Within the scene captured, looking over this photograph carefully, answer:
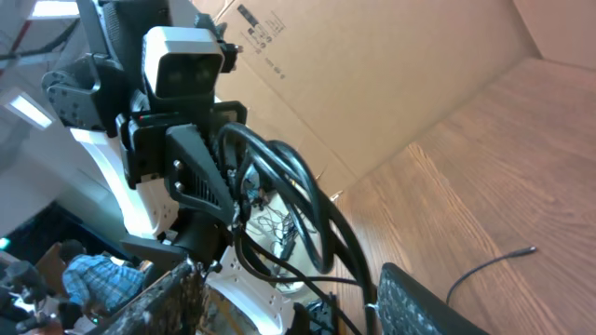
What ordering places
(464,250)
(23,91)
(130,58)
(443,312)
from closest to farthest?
(443,312) → (130,58) → (464,250) → (23,91)

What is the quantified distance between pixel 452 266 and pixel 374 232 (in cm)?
25.1

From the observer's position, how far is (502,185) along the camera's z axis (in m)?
0.622

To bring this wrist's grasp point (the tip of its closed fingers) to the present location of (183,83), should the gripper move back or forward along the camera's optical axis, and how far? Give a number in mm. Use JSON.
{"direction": "forward", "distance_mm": 114}

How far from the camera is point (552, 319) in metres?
0.410

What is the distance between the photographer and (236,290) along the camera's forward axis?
47.2 centimetres

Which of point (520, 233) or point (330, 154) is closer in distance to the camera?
point (520, 233)

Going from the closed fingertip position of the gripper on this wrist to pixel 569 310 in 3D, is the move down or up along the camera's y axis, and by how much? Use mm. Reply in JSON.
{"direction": "down", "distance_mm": 160}

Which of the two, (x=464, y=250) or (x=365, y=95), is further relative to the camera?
(x=365, y=95)

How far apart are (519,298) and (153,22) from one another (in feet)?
1.963

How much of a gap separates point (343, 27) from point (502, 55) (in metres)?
0.471

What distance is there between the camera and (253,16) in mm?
842

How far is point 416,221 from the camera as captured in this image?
72.9 cm

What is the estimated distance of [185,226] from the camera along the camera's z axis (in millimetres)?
422

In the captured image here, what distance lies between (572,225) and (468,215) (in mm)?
173

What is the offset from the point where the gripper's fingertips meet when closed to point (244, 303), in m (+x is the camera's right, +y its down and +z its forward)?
(-0.082, 0.189, 0.394)

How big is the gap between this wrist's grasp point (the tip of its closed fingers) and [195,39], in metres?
0.169

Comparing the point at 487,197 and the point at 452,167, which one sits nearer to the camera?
the point at 487,197

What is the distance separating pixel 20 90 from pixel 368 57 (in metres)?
4.820

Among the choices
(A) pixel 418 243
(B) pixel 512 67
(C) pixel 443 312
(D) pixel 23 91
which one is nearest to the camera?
(C) pixel 443 312

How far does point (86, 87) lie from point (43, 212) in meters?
5.525

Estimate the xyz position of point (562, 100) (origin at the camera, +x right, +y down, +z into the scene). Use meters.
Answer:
(0.597, -0.148, 0.670)

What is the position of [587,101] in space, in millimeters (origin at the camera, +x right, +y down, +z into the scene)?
(605, -134, 622)

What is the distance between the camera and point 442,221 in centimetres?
67.0

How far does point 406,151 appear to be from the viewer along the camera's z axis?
38.75 inches

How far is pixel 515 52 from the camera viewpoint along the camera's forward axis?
0.861 m

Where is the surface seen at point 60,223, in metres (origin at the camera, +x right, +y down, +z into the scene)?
(-3.540, 0.871, 4.515)
